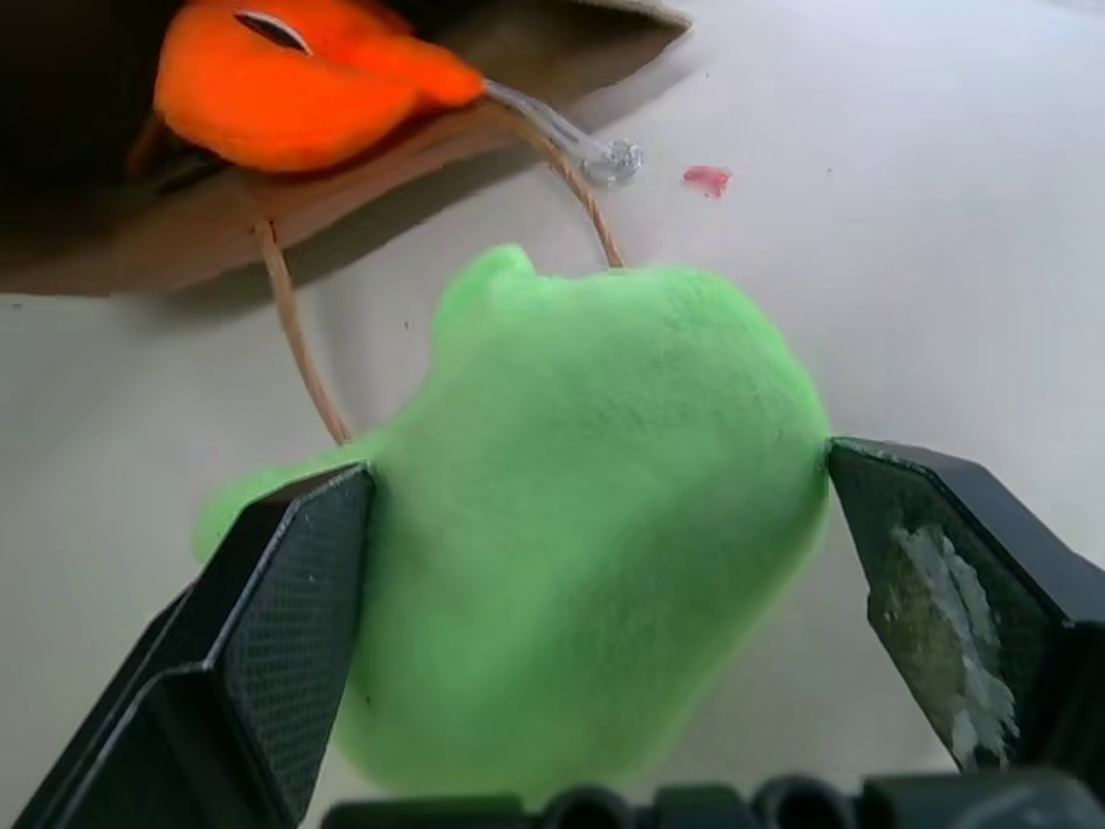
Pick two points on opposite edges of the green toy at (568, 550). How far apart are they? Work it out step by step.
Actual span ≈ 5.9 cm
Edge pixels: (422, 388), (700, 695)
Span in the image = √((700 − 422)² + (695 − 388)²) = 414 px
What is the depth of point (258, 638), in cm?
6.5
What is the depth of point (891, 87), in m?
0.187
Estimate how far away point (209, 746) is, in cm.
6.0
